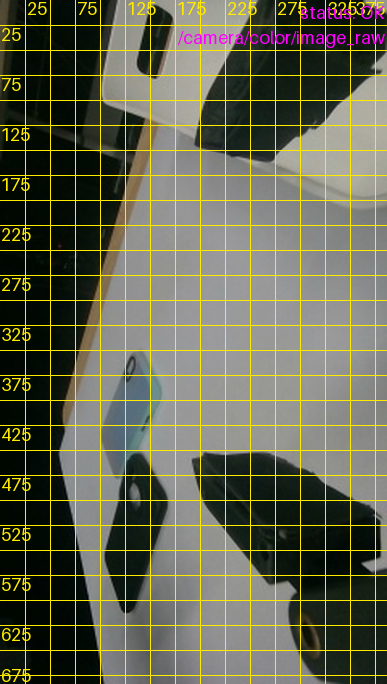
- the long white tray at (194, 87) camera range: 11 in
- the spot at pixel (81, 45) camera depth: 59 in
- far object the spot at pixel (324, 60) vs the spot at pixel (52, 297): The spot at pixel (52, 297)
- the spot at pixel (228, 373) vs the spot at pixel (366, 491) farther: The spot at pixel (228, 373)
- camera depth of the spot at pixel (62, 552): 42 in
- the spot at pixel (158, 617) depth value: 13 in
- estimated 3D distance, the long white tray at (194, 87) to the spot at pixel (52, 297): 54 in
